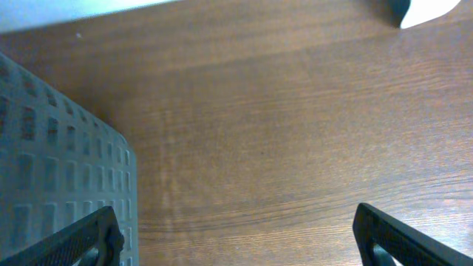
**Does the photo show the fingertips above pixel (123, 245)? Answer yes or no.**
Yes

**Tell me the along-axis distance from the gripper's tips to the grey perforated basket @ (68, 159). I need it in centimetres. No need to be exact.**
11 centimeters

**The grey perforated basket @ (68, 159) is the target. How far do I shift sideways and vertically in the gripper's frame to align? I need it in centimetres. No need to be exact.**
Left by 15 centimeters; down by 4 centimeters

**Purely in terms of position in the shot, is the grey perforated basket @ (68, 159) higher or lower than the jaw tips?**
Higher

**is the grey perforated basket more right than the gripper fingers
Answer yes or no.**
No

